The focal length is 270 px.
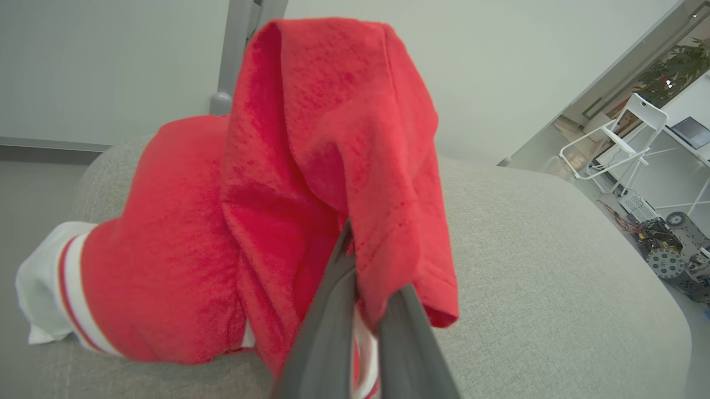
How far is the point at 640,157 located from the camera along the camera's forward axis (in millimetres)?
2473

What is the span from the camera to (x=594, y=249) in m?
0.522

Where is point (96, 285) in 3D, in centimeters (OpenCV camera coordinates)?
(-9.9, 3.3, 10.1)

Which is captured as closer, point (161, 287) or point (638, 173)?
point (161, 287)

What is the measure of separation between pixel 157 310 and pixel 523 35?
83.3 centimetres

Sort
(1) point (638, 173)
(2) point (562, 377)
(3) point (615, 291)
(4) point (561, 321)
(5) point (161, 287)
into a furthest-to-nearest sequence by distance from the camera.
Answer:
(1) point (638, 173), (3) point (615, 291), (4) point (561, 321), (2) point (562, 377), (5) point (161, 287)

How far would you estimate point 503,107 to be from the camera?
0.820m

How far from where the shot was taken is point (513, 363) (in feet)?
0.805

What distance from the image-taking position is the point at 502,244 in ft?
1.216

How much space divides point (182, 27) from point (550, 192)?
2.645 ft

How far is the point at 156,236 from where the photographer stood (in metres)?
0.114

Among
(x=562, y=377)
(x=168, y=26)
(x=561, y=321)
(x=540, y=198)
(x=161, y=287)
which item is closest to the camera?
(x=161, y=287)

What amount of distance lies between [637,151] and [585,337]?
343.5 cm

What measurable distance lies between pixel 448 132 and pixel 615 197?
10.148 ft

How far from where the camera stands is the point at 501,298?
29.4 centimetres

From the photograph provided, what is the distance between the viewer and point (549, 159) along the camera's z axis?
262.1 centimetres

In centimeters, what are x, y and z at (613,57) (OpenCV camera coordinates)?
(79.7, -43.4, 79.5)

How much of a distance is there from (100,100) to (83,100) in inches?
0.98

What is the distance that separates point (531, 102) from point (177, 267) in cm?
102.1

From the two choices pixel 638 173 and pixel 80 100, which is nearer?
pixel 80 100

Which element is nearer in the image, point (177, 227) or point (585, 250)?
point (177, 227)

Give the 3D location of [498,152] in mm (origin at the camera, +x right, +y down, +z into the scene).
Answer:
(542, -176, 1018)

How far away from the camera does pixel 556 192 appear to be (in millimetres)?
654
